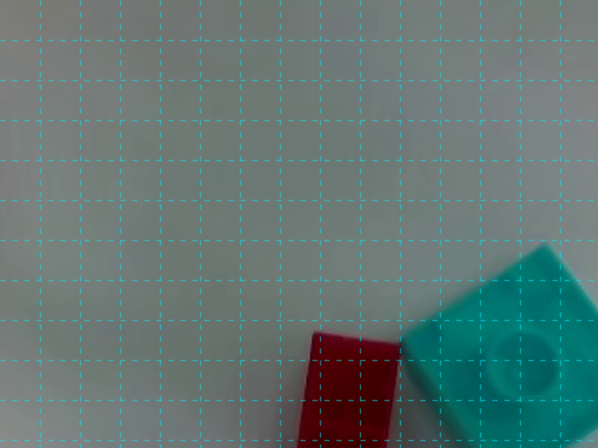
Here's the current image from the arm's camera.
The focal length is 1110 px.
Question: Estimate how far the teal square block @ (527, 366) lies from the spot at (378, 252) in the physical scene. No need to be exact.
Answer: ~4 cm.

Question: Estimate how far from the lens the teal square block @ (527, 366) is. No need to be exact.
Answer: ~20 cm.

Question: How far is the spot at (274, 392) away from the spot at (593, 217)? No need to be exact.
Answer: ~7 cm.

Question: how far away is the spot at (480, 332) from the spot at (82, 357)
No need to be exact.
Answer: ~7 cm.

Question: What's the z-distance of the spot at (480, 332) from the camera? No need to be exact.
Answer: ~20 cm.

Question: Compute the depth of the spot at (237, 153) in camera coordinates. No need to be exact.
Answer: ~22 cm.

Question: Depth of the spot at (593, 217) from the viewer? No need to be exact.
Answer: ~22 cm.

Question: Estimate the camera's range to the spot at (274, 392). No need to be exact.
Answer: ~20 cm.

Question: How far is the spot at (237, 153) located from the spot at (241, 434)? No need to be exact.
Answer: ~6 cm.

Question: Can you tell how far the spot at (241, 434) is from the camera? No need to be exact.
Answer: ~20 cm.

